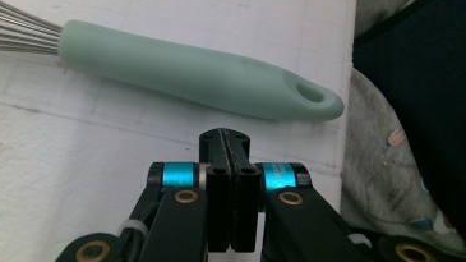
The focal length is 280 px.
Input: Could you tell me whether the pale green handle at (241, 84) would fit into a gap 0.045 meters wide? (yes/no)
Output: yes
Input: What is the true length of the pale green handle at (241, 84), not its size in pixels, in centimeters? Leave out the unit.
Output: 12.6
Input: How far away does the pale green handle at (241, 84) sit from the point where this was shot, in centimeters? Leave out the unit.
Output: 11.9
